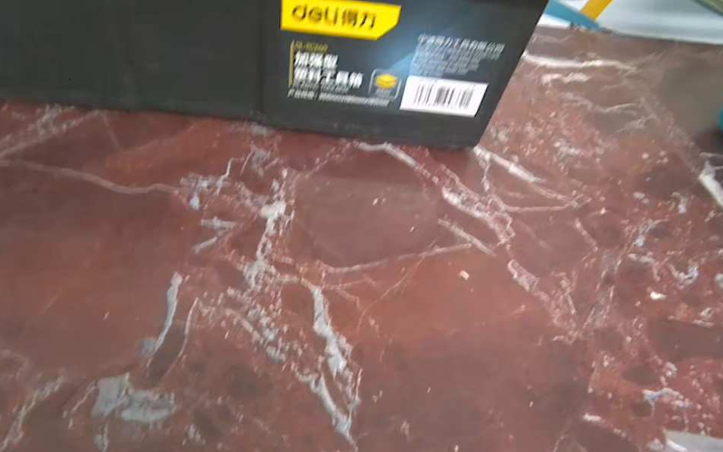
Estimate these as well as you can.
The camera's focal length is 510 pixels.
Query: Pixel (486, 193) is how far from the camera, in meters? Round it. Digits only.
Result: 0.30
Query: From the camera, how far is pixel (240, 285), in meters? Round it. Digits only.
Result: 0.23
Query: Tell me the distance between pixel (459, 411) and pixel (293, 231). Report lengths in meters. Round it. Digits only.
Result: 0.11
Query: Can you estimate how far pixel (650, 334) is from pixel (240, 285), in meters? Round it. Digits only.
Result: 0.20
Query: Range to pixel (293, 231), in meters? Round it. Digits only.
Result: 0.26
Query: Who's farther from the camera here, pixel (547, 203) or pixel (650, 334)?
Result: pixel (547, 203)
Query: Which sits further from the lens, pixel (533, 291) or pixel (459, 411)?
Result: pixel (533, 291)
